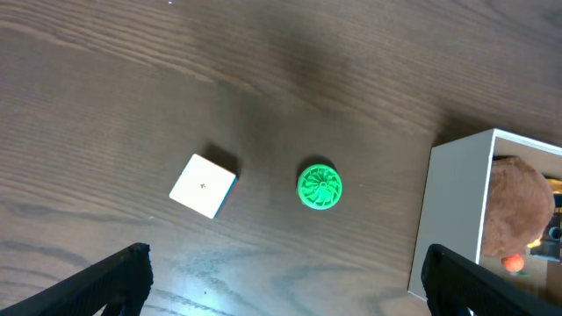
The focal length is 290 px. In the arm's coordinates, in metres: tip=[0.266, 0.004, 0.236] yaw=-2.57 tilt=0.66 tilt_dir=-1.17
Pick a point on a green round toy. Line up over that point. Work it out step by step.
Green round toy: at (319, 185)
Spot straight below the gripper: (253, 225)
Error right in the image ≈ 0.072 m
Error up in the image ≈ 0.046 m
Image right, in the arm's axes = (cos(yaw), sin(yaw)) = (cos(-2.57), sin(-2.57)) = (-0.841, -0.541)
Image up, in the arm's axes = (-sin(yaw), cos(yaw)) = (0.541, -0.841)
Move = error right × image right + error up × image up = 0.072 × (-0.841, -0.541) + 0.046 × (0.541, -0.841) = (-0.036, -0.078) m
Goal = tip + move = (0.266, 0.004) + (-0.036, -0.078) = (0.230, -0.074) m
Distance to move = √((-0.036)² + (-0.078)²) = 0.086 m
Lined up before the move (within 0.02 m)? 0.086 ≥ 0.02, so no
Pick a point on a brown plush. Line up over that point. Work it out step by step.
Brown plush: at (520, 205)
Spot straight below the gripper: (253, 225)
Error right in the image ≈ 0.268 m
Error up in the image ≈ 0.024 m
Image right, in the arm's axes = (cos(yaw), sin(yaw)) = (cos(-2.57), sin(-2.57)) = (-0.841, -0.541)
Image up, in the arm's axes = (-sin(yaw), cos(yaw)) = (0.541, -0.841)
Move = error right × image right + error up × image up = 0.268 × (-0.841, -0.541) + 0.024 × (0.541, -0.841) = (-0.212, -0.165) m
Goal = tip + move = (0.266, 0.004) + (-0.212, -0.165) = (0.054, -0.161) m
Distance to move = √((-0.212)² + (-0.165)²) = 0.269 m
Lined up before the move (within 0.02 m)? 0.269 ≥ 0.02, so no
